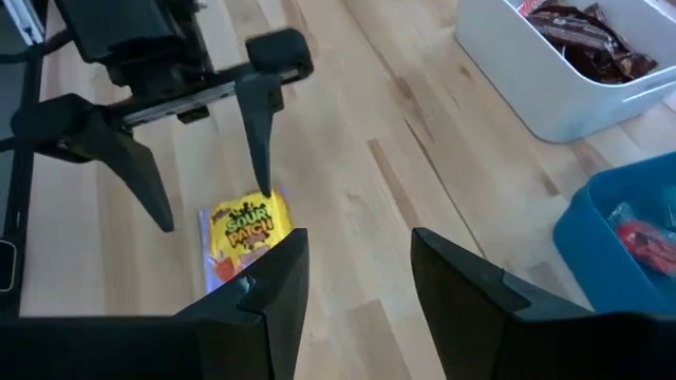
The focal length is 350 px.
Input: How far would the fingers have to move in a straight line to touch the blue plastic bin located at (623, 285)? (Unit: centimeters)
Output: 19.2 cm.
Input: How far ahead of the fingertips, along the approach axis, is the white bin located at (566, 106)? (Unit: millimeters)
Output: 176 mm.
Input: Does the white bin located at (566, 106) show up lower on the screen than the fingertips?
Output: No.
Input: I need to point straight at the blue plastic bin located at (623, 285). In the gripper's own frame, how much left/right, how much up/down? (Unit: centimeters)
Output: 16.2 cm right, 7.1 cm down.
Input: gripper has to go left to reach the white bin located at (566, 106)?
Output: No.
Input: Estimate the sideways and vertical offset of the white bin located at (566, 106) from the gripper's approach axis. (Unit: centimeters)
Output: 16.8 cm right, 2.2 cm up.
